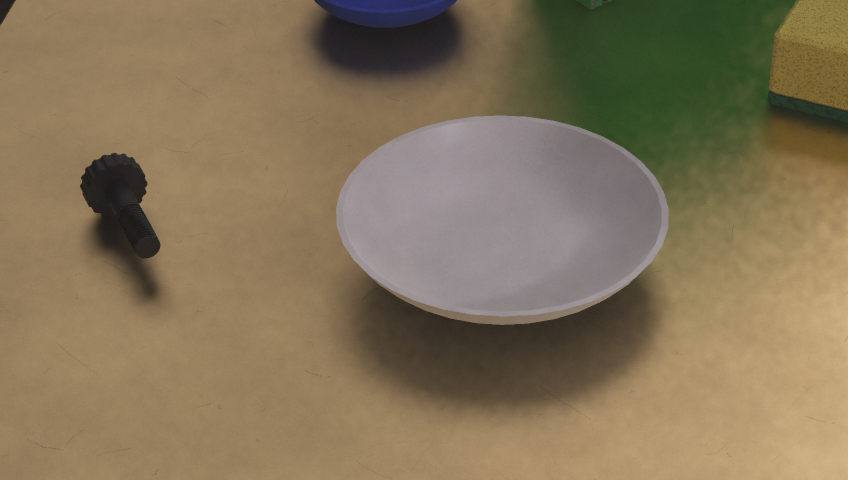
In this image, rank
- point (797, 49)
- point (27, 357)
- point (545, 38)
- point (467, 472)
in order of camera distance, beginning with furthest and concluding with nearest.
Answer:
point (545, 38) → point (797, 49) → point (27, 357) → point (467, 472)

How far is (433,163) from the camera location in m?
0.905

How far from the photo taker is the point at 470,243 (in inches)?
34.61

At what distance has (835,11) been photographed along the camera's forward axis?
37.77 inches

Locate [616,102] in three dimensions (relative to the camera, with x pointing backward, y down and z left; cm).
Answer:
(-97.2, -6.7, -9.4)

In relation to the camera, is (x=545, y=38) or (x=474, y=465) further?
(x=545, y=38)

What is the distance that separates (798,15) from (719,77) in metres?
0.053

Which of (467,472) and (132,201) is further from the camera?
(132,201)

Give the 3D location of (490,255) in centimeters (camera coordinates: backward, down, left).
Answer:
(-87.2, 0.7, -2.9)

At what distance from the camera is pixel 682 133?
95.1 centimetres

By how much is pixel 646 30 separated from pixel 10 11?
13.10 inches

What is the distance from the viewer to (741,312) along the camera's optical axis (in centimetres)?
84.6

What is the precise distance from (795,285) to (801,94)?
0.134m

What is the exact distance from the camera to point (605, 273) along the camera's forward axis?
854 mm

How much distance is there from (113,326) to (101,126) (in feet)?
0.496

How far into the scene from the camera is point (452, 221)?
0.892m

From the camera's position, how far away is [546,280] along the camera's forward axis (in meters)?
0.858
